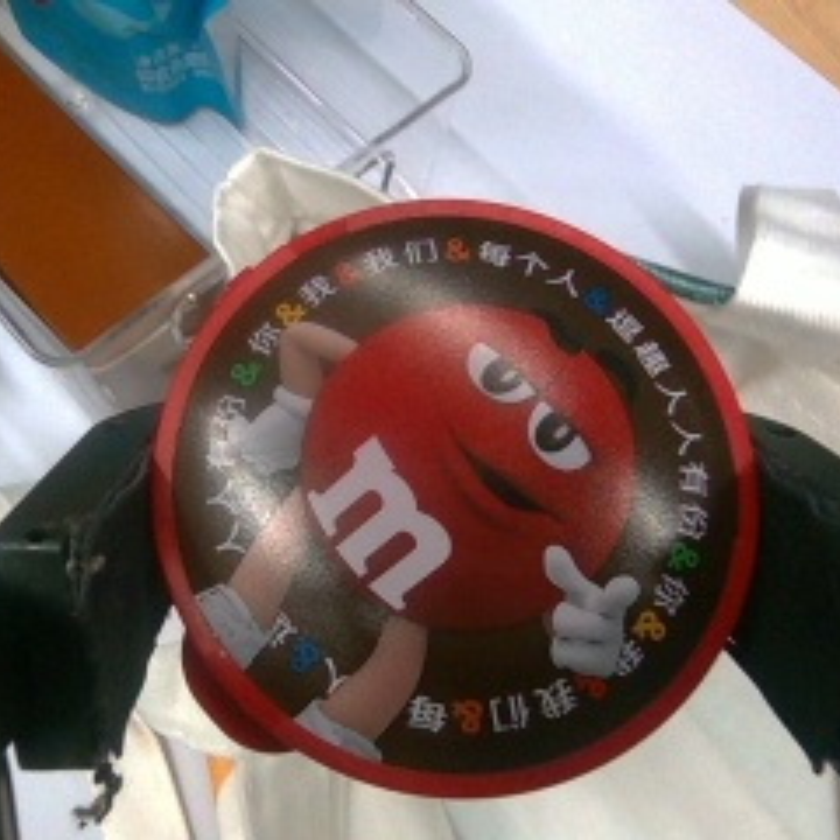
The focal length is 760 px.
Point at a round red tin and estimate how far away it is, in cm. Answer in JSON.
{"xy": [460, 509], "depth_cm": 8.2}
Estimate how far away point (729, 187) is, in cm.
32.1
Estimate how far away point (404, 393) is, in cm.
8.4
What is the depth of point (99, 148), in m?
0.228
